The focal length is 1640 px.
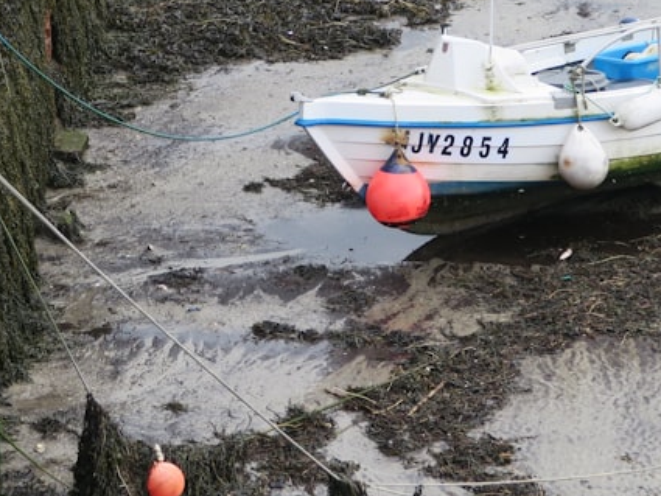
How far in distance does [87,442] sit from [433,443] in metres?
2.09

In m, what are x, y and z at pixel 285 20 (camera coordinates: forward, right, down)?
(14.76, -0.40, -2.03)

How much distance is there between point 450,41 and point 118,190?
2.70 metres

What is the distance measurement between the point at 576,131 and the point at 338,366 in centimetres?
259

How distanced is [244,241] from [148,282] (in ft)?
2.89

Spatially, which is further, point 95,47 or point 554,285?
point 95,47

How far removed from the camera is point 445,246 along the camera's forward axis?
1163 centimetres

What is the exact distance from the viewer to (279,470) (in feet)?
29.2

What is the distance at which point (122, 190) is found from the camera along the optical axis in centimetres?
1211

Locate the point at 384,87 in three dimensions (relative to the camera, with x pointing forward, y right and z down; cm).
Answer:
(1141, 38, -111)

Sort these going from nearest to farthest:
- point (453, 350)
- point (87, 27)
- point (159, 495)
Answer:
1. point (159, 495)
2. point (453, 350)
3. point (87, 27)

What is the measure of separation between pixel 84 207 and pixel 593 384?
405cm

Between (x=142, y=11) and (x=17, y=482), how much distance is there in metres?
7.30

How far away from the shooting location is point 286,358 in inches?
398

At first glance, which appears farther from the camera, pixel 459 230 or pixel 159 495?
pixel 459 230

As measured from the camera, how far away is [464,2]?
15013 mm

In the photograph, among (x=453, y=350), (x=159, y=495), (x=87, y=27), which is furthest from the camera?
(x=87, y=27)

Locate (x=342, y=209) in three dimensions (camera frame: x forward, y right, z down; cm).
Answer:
(1197, 9, -28)

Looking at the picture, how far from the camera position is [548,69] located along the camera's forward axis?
1235cm

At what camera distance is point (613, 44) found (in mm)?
12355

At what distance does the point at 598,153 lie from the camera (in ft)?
37.0

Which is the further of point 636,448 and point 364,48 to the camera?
point 364,48

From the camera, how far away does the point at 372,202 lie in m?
10.9
